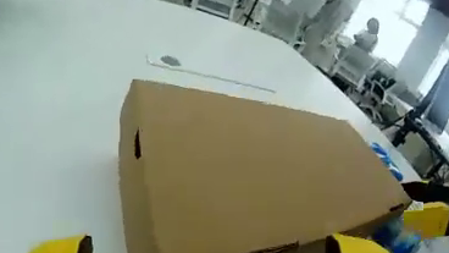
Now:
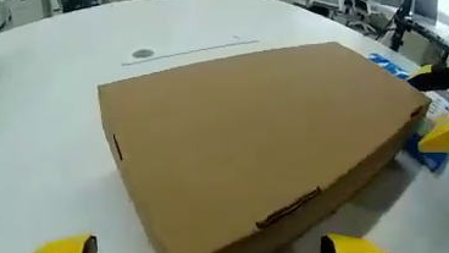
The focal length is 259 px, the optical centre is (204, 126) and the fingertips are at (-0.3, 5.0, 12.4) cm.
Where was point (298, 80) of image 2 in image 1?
[308, 146]
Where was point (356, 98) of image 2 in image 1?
[351, 180]
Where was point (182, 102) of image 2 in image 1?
[206, 127]
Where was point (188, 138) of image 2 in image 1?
[205, 163]
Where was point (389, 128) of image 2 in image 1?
[367, 214]
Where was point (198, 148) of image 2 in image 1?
[212, 175]
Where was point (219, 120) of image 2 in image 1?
[233, 157]
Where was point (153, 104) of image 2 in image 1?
[181, 119]
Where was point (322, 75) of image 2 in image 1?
[329, 149]
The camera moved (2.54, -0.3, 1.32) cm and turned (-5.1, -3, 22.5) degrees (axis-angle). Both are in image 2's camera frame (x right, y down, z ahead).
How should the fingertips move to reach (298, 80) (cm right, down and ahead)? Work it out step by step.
In image 1: (308, 146)
Lens distortion: too large to triangulate
Depth ≈ 20.6 cm
Right of the camera ≈ 7.9 cm
Down from the camera ≈ -3.9 cm
Offset = (right, down, depth) - fingertips = (7.9, -3.9, 20.6) - (-0.3, 5.0, 12.4) = (8.2, -8.9, 8.2) cm
Would the fingertips close on that exact spot? no
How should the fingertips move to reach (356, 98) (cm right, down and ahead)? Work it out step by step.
In image 1: (351, 180)
Lens distortion: too large to triangulate
Depth ≈ 19.1 cm
Right of the camera ≈ 12.9 cm
Down from the camera ≈ -2.4 cm
Offset = (right, down, depth) - fingertips = (12.9, -2.4, 19.1) - (-0.3, 5.0, 12.4) = (13.2, -7.4, 6.7) cm
Would the fingertips close on that exact spot? no
